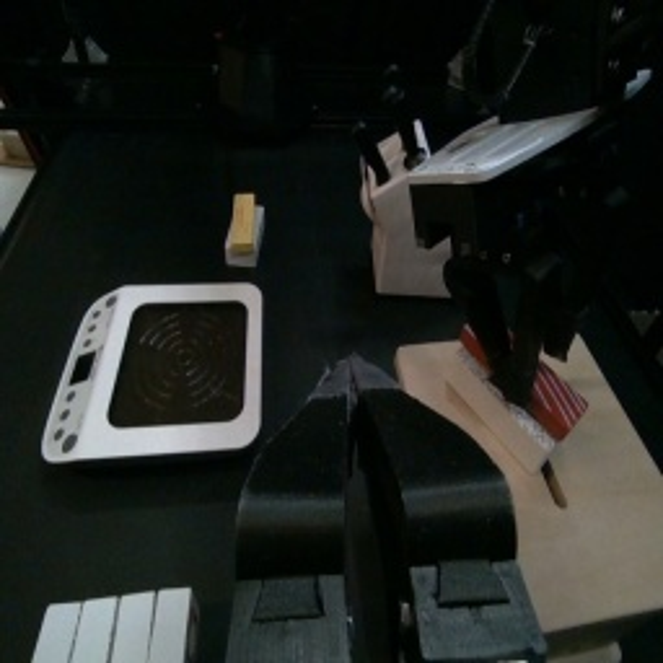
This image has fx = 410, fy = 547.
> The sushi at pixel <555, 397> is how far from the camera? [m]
0.253 m
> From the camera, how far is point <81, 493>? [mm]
317 mm
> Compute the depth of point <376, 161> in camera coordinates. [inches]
15.7 in
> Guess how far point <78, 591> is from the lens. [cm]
28.0 cm
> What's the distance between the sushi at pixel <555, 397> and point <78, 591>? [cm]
33.4 cm
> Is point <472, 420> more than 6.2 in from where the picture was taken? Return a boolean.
true
